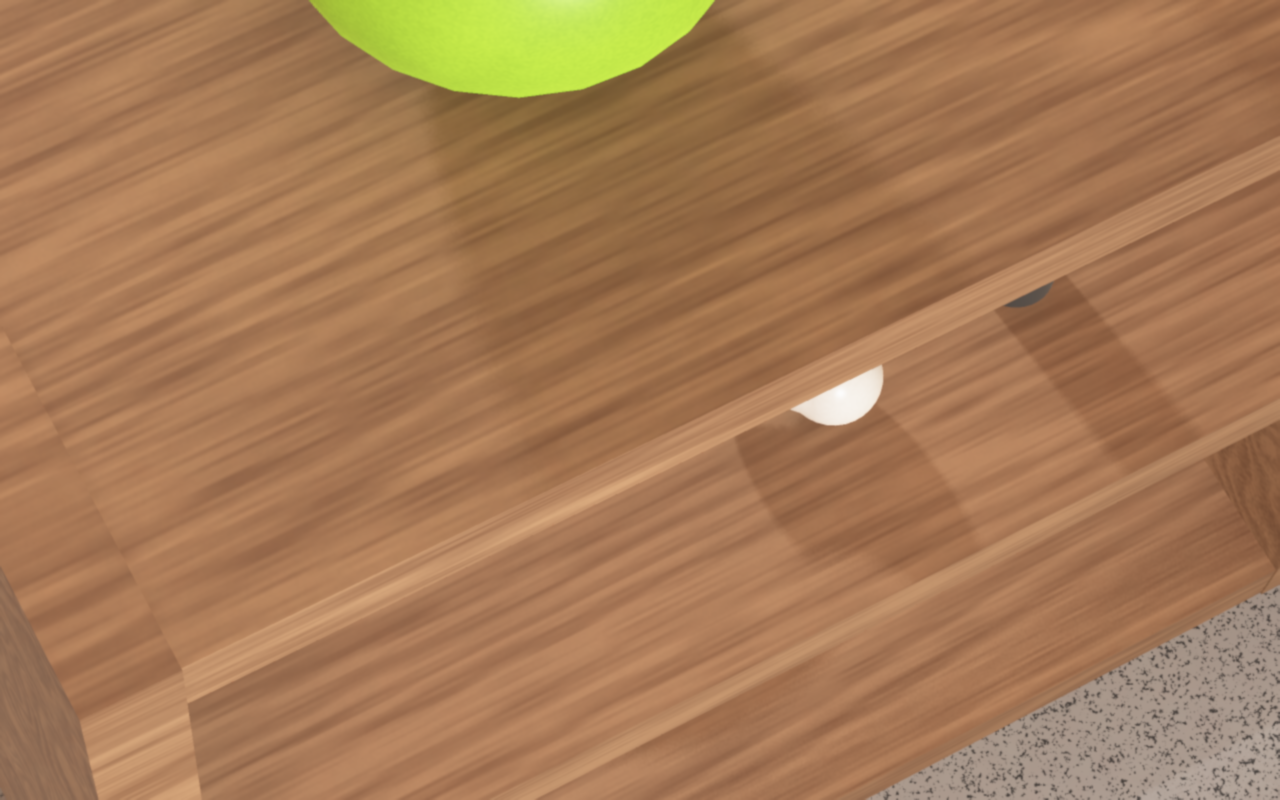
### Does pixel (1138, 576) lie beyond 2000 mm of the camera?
Nope

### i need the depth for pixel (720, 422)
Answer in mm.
Approximately 541 mm

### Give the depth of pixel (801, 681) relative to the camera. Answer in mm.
Approximately 846 mm

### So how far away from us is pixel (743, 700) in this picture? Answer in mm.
Approximately 843 mm

